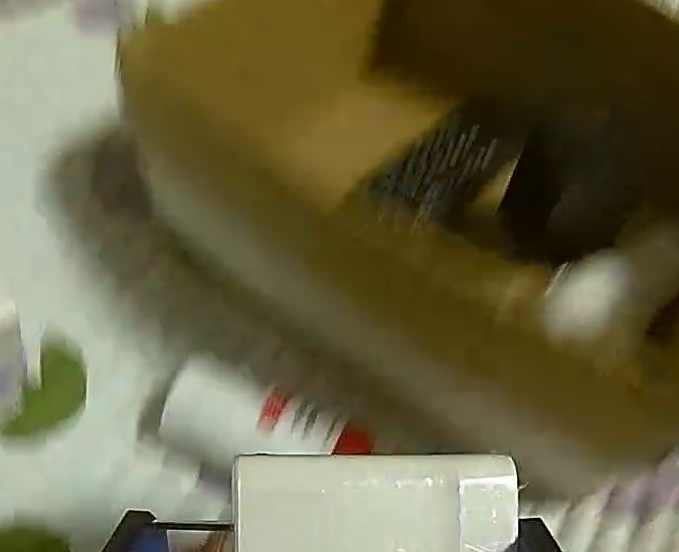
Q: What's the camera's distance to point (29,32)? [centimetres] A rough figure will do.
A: 27 cm
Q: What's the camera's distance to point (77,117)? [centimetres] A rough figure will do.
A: 28 cm
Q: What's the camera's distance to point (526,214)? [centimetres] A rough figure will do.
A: 25 cm
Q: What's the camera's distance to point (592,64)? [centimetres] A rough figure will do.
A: 28 cm
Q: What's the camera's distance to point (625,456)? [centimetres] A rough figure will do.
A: 16 cm
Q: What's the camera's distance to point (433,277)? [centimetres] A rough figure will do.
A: 16 cm
